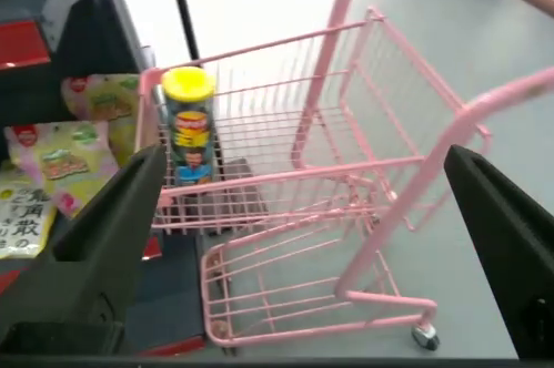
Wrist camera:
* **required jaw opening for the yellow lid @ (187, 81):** 6.5 cm
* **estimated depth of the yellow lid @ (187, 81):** 46.8 cm
